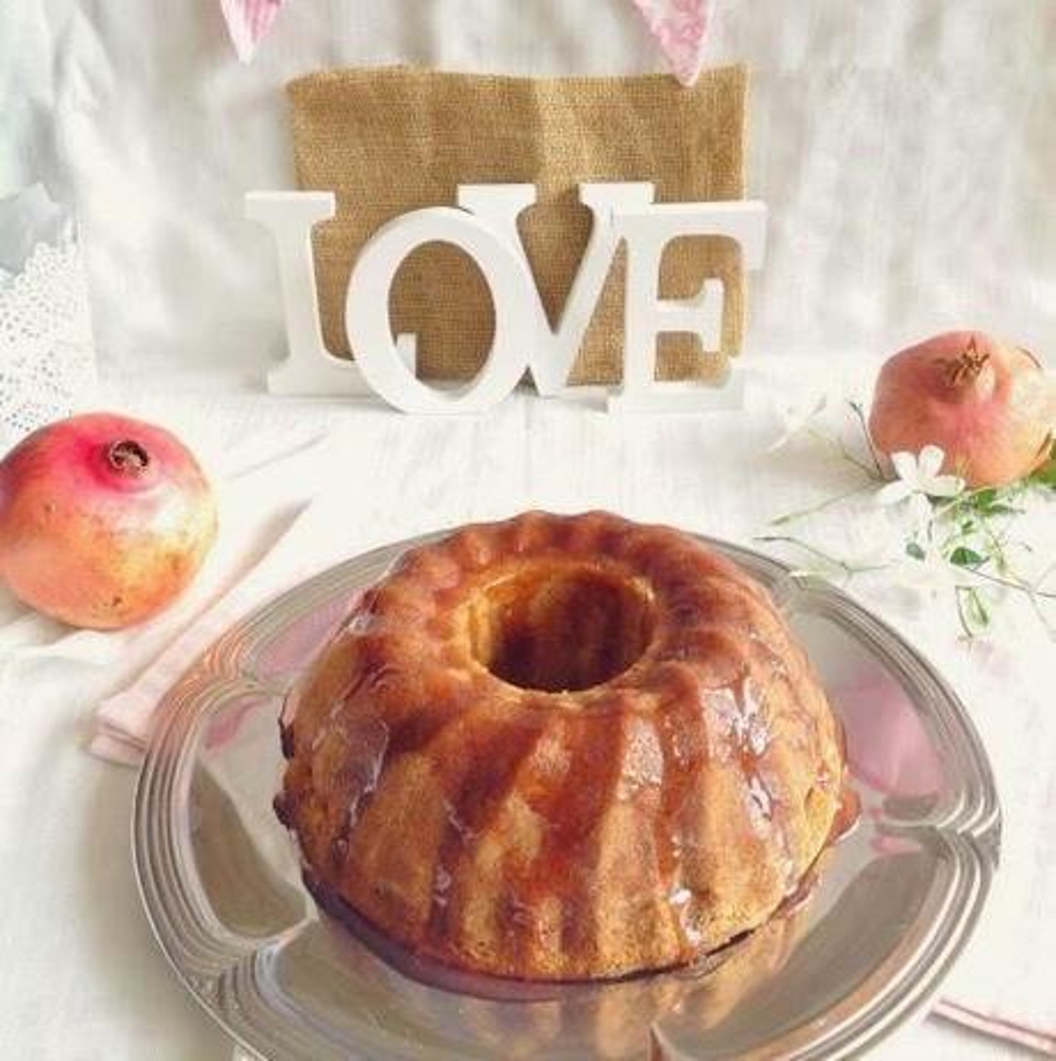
The true length of the white love sign, not its pixel size, is 0.3 m.
From where the picture was taken, the glazed bundt cake located at 561,752 is about 1.0 m away.
In reality, the letter o is 0.1 m wide.
